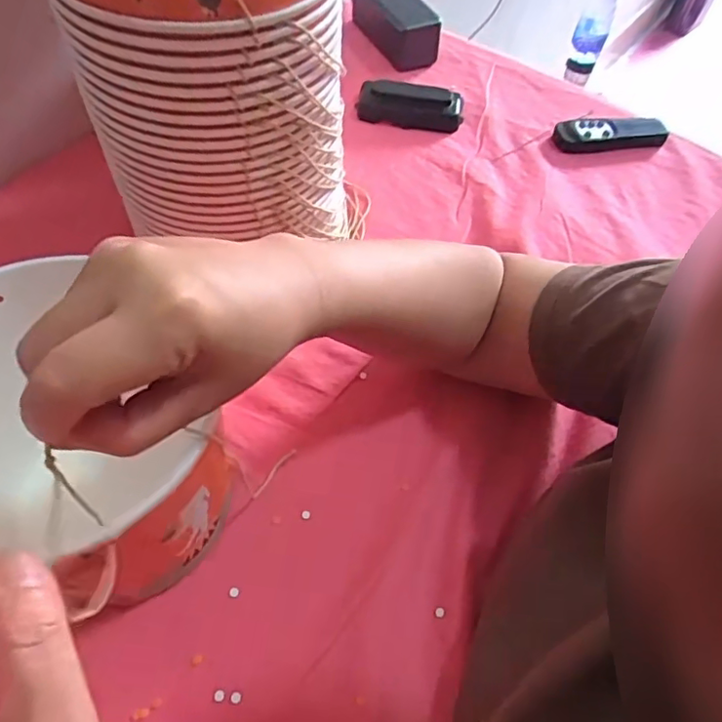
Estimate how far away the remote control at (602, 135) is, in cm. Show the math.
Edges: (551, 138), (669, 133)
True size parallel to the image plane ≈ 12.0 cm
Size in the image = sqrt((669 - 551)^2 + (138 - 133)^2) = 118 px
Focal length ≈ 570 px
Distance from the camera = focal length * true size / size in the image = 570 * 12.0 / 118 = 58.0 cm
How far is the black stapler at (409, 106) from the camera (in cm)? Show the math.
Edges: (357, 99), (462, 114)
True size parallel to the image plane ≈ 10.7 cm
Size in the image = sqrt((462 - 357)^2 + (114 - 99)^2) = 106 px
Distance from the camera = focal length * true size / size in the image = 570 * 10.7 / 106 = 57.5 cm
